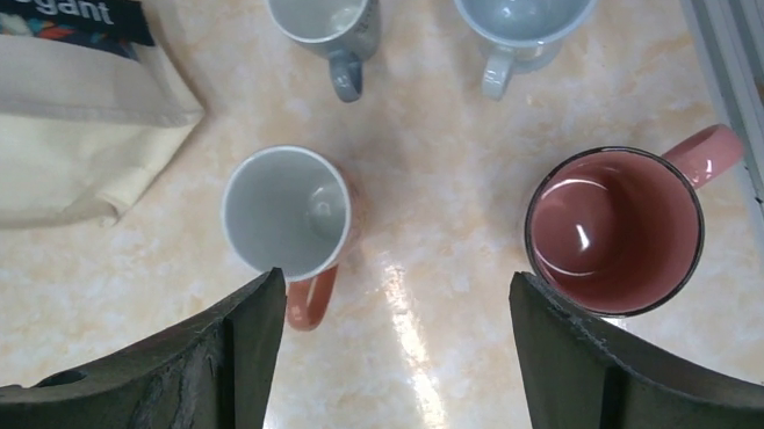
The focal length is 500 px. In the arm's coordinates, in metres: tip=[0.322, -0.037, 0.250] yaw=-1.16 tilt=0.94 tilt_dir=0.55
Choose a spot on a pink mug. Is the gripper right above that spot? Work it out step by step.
Pink mug: pixel (614, 224)
Spot straight below the gripper: (457, 260)
Gap right in the image ≈ 0.112 m
Gap up in the image ≈ 0.027 m
Image right, in the arm's axes = (cos(yaw), sin(yaw)) = (cos(-1.16), sin(-1.16)) = (0.399, -0.917)
Image up, in the arm's axes = (-sin(yaw), cos(yaw)) = (0.917, 0.399)
Move = gap right × image right + gap up × image up = 0.112 × (0.399, -0.917) + 0.027 × (0.917, 0.399) = (0.069, -0.092) m
New position = tip + move = (0.322, -0.037) + (0.069, -0.092) = (0.391, -0.129) m
Length of the move = √(0.069² + (-0.092)²) = 0.115 m
Lined up (within 0.02 m)? 0.115 ≥ 0.02, so no
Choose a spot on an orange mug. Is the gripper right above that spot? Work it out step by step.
Orange mug: pixel (293, 209)
Spot straight below the gripper: (457, 260)
Gap right in the image ≈ -0.121 m
Gap up in the image ≈ 0.037 m
Image right, in the arm's axes = (cos(yaw), sin(yaw)) = (cos(-1.16), sin(-1.16)) = (0.399, -0.917)
Image up, in the arm's axes = (-sin(yaw), cos(yaw)) = (0.917, 0.399)
Move = gap right × image right + gap up × image up = -0.121 × (0.399, -0.917) + 0.037 × (0.917, 0.399) = (-0.014, 0.126) m
New position = tip + move = (0.322, -0.037) + (-0.014, 0.126) = (0.308, 0.089) m
Length of the move = √((-0.014)² + 0.126²) = 0.127 m
Lined up (within 0.02 m)? 0.127 ≥ 0.02, so no
